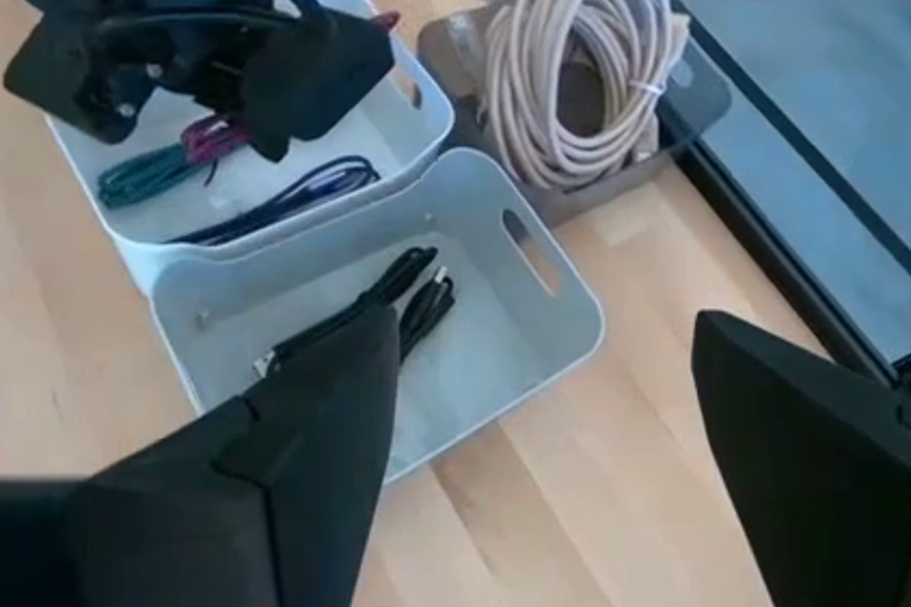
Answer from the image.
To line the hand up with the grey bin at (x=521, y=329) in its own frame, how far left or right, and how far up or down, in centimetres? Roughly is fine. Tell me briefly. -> Move 1 cm right and 16 cm down.
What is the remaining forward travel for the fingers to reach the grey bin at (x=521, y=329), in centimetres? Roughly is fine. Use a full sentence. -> Moving straight along its axis, the tool tip reaches the level of the grey bin at (x=521, y=329) after 29 cm.
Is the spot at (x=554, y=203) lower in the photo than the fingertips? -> No.
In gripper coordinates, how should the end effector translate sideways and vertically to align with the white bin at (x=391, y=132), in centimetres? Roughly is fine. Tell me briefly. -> Go 8 cm left and 6 cm down.
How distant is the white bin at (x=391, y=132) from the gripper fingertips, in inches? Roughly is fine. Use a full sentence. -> The gap between the jaw tips and the white bin at (x=391, y=132) is about 15 in.
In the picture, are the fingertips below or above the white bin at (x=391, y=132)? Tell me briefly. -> The fingertips appear below the white bin at (x=391, y=132) in the picture.
